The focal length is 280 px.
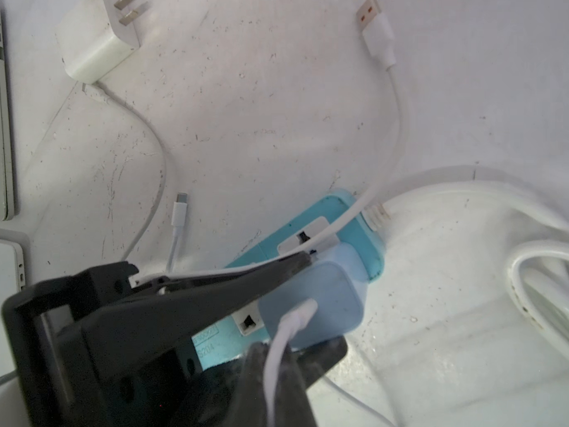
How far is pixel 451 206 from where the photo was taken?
160 millimetres

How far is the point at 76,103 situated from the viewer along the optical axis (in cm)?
24.4

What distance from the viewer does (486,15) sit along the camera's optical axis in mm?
145

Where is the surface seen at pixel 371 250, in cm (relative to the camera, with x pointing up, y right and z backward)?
(-1.8, 4.5, -15.2)

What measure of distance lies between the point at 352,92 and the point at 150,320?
15.4 cm

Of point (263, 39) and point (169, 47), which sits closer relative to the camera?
point (263, 39)

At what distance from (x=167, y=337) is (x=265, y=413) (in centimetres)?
4.0

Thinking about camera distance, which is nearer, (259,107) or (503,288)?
(503,288)

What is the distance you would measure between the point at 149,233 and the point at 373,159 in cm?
18.5

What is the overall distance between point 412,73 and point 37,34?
13.49 inches

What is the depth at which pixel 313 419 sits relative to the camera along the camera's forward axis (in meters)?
0.066

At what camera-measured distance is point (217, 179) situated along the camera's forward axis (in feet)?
0.674

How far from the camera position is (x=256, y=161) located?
0.635 ft

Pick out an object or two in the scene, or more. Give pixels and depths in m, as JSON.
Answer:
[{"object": "pale-blue plug block", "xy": [318, 296], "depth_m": 0.111}, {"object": "laptop charger", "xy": [96, 35], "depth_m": 0.196}, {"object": "light-blue power strip", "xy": [371, 249], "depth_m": 0.152}]

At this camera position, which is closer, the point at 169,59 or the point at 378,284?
the point at 378,284

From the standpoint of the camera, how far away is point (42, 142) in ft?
0.868

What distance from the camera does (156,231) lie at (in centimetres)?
22.9

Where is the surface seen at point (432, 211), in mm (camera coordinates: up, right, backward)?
(1, 83, -163)
